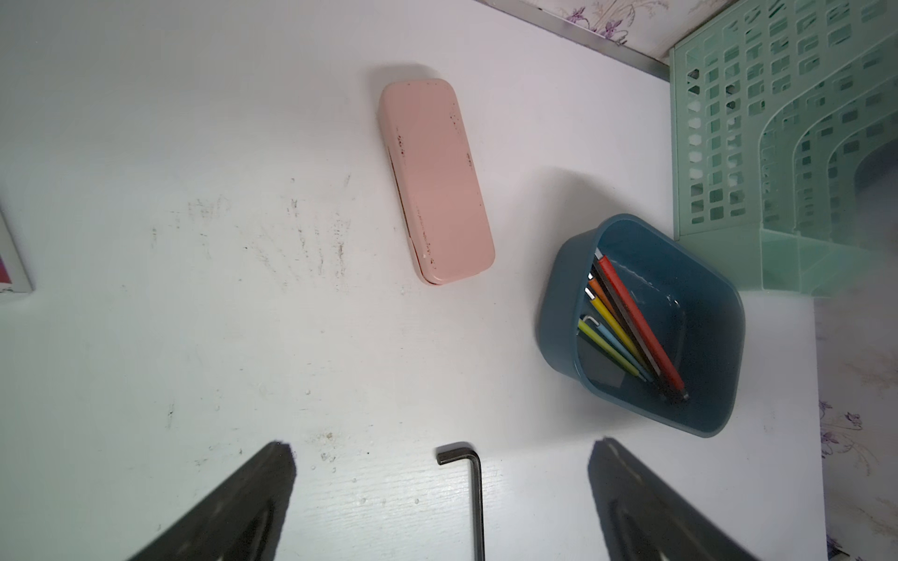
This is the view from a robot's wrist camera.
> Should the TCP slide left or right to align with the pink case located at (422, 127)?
Left
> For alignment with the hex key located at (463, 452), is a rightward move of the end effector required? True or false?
True
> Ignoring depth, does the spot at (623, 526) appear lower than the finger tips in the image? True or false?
True
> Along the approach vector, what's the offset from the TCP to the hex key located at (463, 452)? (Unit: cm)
12.9 cm
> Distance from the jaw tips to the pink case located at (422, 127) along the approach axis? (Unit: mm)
229 mm
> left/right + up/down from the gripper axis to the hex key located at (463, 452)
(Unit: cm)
Right 1.8 cm, then down 17.9 cm
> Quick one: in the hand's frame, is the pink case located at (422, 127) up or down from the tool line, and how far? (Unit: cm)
Up 7.3 cm
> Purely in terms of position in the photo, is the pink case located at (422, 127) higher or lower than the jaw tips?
Higher
